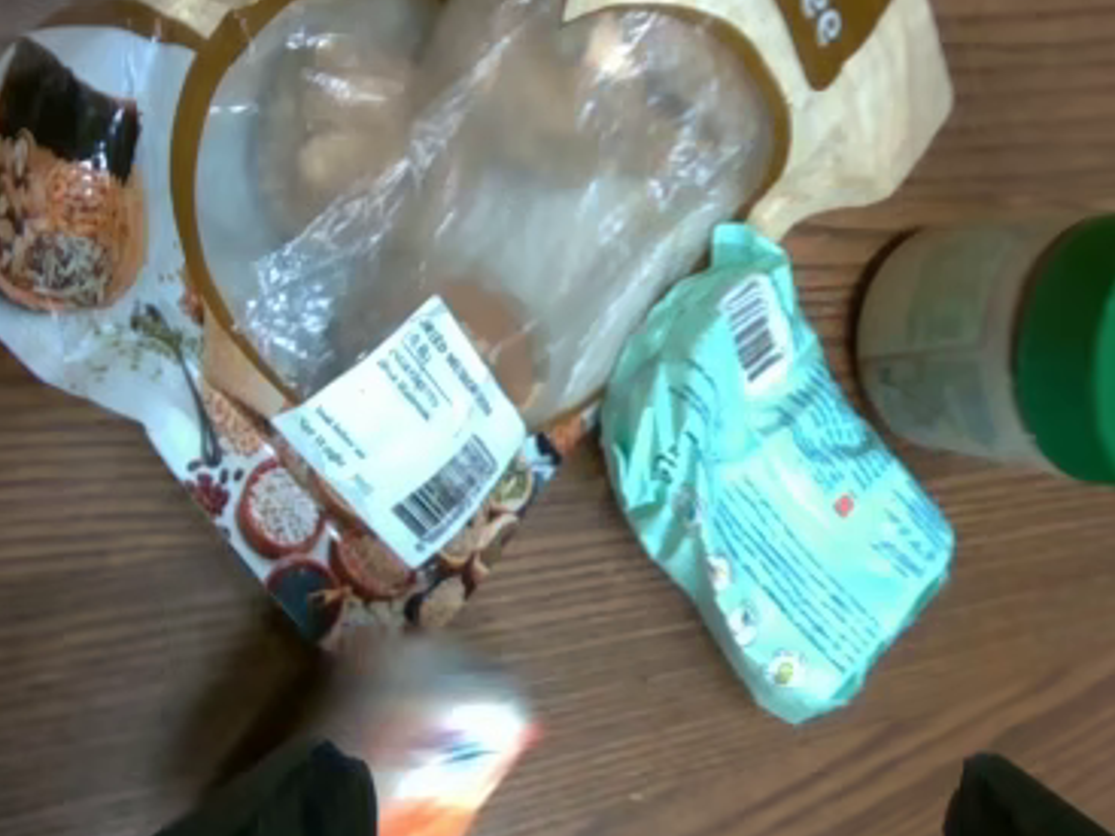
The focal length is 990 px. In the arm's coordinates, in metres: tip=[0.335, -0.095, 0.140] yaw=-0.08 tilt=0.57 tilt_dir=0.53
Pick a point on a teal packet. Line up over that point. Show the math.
Teal packet: at (791, 530)
Spot straight below the gripper: (365, 532)
Gap right in the picture ≈ 0.107 m
Gap up in the picture ≈ -0.009 m
Picture right, in the arm's axes = (cos(yaw), sin(yaw)) = (cos(-0.08), sin(-0.08)) = (0.997, -0.080)
Picture up, in the arm's axes = (-sin(yaw), cos(yaw)) = (0.080, 0.997)
Move = gap right · picture right + gap up · picture up = 0.107 · (0.997, -0.080) + (-0.009) · (0.080, 0.997) = (0.106, -0.018) m
Target = tip + move = (0.335, -0.095) + (0.106, -0.018) = (0.441, -0.113) m
Length of the move = √(0.106² + (-0.018)²) = 0.108 m
Lined up to begin with (within 0.02 m)? 0.108 ≥ 0.02, so no
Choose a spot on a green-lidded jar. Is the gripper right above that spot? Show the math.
Green-lidded jar: at (1061, 338)
Spot straight below the gripper: (365, 532)
Gap right in the picture ≈ 0.144 m
Gap up in the picture ≈ 0.041 m
Picture right, in the arm's axes = (cos(yaw), sin(yaw)) = (cos(-0.08), sin(-0.08)) = (0.997, -0.080)
Picture up, in the arm's axes = (-sin(yaw), cos(yaw)) = (0.080, 0.997)
Move = gap right · picture right + gap up · picture up = 0.144 · (0.997, -0.080) + 0.041 · (0.080, 0.997) = (0.147, 0.029) m
Target = tip + move = (0.335, -0.095) + (0.147, 0.029) = (0.482, -0.066) m
Length of the move = √(0.147² + 0.029²) = 0.150 m
Lined up (within 0.02 m)? 0.150 ≥ 0.02, so no
